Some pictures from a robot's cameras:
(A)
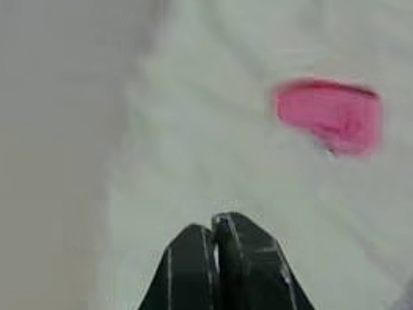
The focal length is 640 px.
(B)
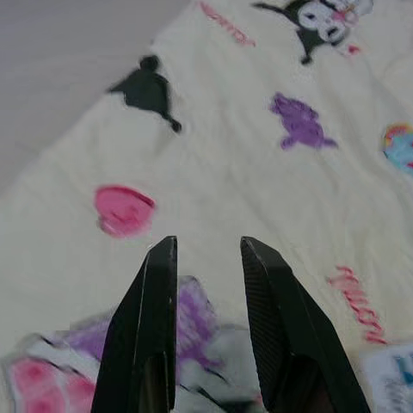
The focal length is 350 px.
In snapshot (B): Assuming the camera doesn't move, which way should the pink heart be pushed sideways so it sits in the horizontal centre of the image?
Right
